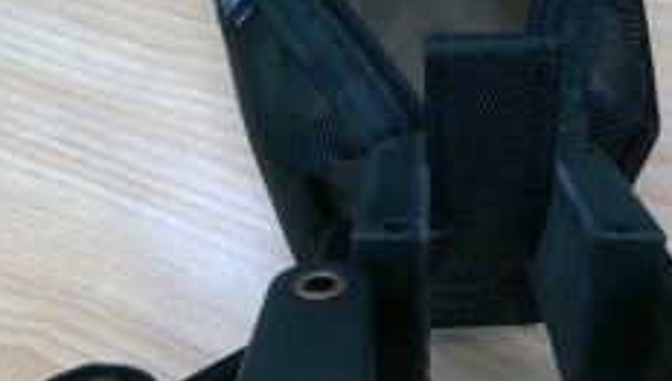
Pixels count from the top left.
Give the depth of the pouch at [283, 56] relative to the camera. 109 mm.
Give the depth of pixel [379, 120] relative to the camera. 98 mm.
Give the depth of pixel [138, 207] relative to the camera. 180 mm.
